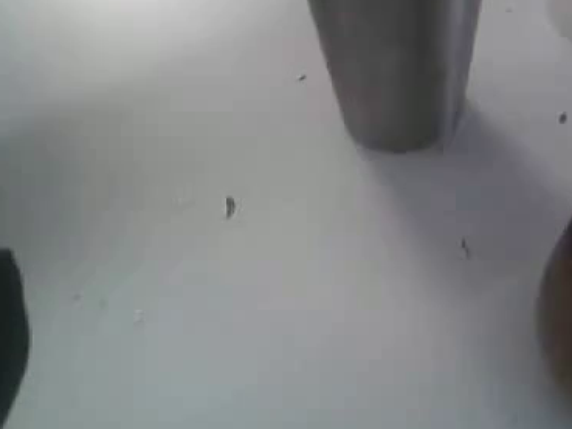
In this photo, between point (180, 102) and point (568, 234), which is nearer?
point (568, 234)

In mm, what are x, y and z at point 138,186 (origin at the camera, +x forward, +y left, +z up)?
(386, 73, 14)

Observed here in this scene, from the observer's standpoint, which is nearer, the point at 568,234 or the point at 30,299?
the point at 568,234

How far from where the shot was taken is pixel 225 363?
32.4cm

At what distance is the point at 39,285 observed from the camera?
36.2 centimetres

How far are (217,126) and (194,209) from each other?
0.177 ft

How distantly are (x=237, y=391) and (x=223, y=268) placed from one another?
58 millimetres

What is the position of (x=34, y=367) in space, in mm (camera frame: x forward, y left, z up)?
(338, 105, -63)

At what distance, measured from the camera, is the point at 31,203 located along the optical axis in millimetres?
391

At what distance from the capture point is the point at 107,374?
330mm

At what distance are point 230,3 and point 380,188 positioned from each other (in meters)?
0.171

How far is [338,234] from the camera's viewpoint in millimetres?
350

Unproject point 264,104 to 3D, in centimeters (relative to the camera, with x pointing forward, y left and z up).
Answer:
(40.7, 1.2, 5.9)

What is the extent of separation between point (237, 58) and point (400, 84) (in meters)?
0.146

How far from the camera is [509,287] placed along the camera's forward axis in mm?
321

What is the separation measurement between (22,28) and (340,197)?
244mm

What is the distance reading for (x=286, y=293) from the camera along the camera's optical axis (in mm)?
338

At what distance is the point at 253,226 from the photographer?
0.361 m

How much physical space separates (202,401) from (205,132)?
0.145 metres

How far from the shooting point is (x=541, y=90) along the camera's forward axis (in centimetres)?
38.0
